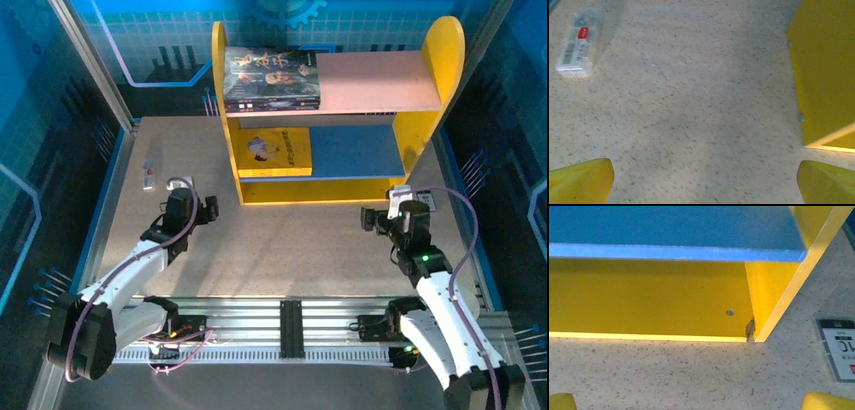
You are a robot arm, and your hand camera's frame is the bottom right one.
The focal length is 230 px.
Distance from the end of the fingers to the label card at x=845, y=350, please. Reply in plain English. The label card at x=845, y=350 is 26.0 centimeters away.
